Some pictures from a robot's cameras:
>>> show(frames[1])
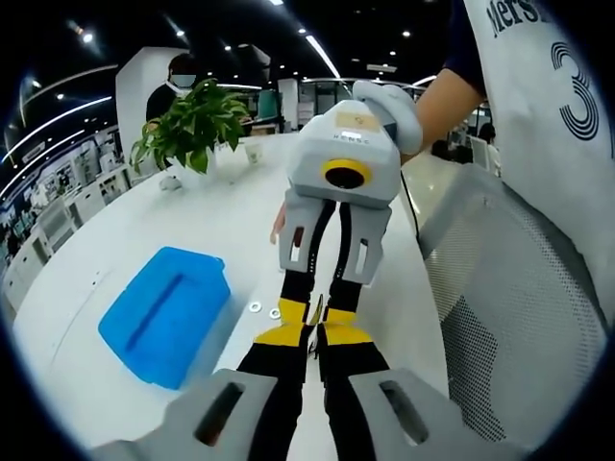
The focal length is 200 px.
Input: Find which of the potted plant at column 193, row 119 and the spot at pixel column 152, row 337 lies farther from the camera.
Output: the potted plant at column 193, row 119
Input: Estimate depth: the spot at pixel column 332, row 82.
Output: 491.3 cm
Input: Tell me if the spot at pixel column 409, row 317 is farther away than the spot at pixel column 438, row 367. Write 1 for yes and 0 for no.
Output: 1
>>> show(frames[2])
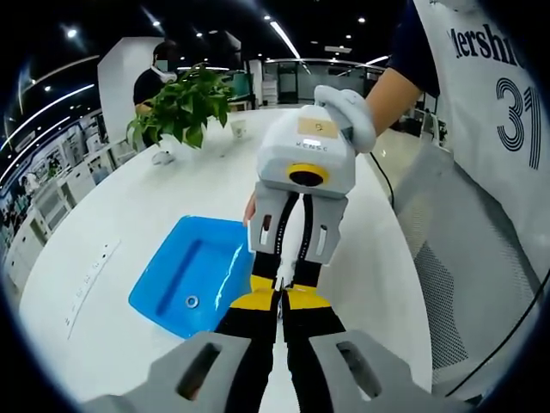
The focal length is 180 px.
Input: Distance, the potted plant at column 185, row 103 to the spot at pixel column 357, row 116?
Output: 48.7 cm
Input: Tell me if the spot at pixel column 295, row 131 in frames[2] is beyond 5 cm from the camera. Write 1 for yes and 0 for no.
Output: 1
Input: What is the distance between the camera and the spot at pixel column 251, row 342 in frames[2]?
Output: 5.3 cm
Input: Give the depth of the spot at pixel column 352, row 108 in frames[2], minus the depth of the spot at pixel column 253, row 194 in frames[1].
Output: -39.7 cm
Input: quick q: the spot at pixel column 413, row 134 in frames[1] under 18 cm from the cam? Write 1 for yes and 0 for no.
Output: 1
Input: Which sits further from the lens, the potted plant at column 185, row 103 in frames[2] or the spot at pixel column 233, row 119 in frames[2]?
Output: the spot at pixel column 233, row 119 in frames[2]
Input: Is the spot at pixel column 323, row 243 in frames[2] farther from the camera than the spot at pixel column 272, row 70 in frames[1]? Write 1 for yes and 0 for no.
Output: 0
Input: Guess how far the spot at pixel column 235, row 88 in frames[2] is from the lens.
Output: 143.3 cm
